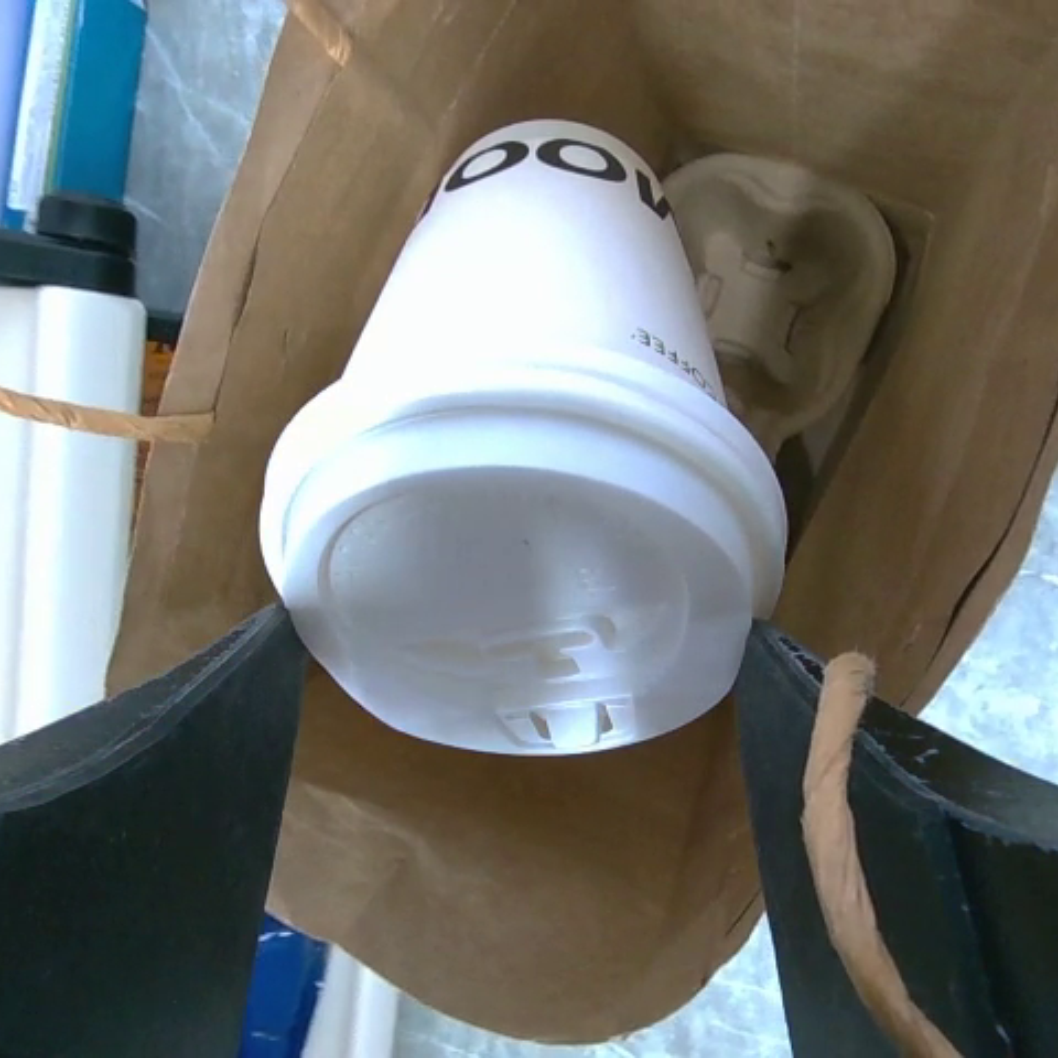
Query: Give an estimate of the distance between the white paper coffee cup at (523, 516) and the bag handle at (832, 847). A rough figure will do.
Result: 6 centimeters
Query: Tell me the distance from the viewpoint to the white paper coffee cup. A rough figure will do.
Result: 13 centimeters
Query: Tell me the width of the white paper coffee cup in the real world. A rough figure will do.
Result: 8 centimeters
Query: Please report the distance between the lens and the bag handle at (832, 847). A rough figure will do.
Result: 9 centimeters
